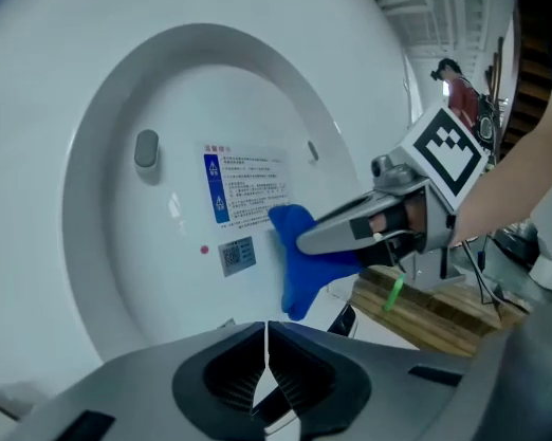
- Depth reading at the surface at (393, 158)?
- Seen from the camera, the surface at (393, 158) lies at a depth of 13.5 centimetres.
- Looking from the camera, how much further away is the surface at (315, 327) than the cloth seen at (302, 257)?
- Subtracting the depth of the cloth seen at (302, 257) from that of the surface at (315, 327) gives 9.7 centimetres.
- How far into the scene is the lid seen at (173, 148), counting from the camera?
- The lid seen at (173, 148) has a depth from the camera of 14.3 centimetres.
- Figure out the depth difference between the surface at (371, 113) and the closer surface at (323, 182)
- Along the optical axis, the surface at (371, 113) lies beyond the surface at (323, 182) by 33.4 centimetres.
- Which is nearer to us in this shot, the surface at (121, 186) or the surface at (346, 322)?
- For the surface at (121, 186) versus the surface at (346, 322), closer to the camera is the surface at (121, 186).
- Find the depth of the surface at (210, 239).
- The camera is separated from the surface at (210, 239) by 16.9 centimetres.
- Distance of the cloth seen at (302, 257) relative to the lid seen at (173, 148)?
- The 3D distance between the lid seen at (173, 148) and the cloth seen at (302, 257) comes to 18.0 centimetres.
